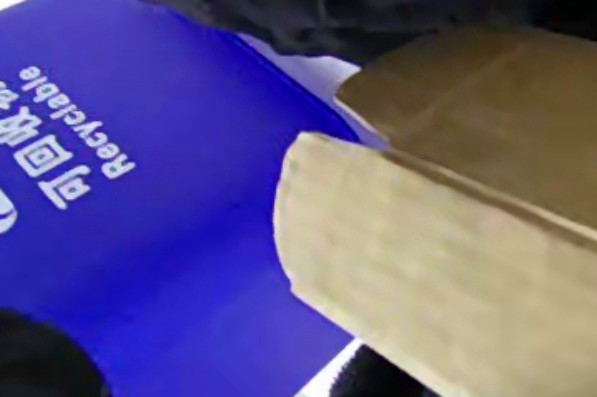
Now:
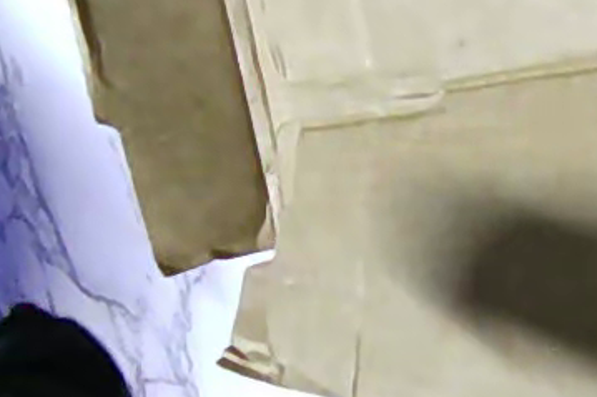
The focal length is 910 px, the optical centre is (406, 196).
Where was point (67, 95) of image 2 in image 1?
hidden
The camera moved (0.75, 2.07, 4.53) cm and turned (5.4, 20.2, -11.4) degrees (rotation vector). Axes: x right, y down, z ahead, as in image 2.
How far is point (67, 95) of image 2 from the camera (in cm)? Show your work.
In image 1: hidden, so can't triangulate
Estimated depth ≈ 25.7 cm
